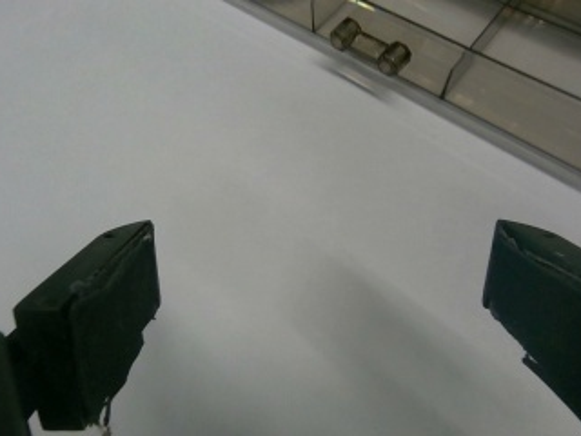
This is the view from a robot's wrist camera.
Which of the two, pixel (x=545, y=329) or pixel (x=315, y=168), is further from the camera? Pixel (x=315, y=168)
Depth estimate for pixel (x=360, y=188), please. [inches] Approximately 6.3 inches
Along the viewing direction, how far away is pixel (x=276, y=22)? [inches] Approximately 8.0 inches
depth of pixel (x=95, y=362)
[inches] Approximately 2.6 inches
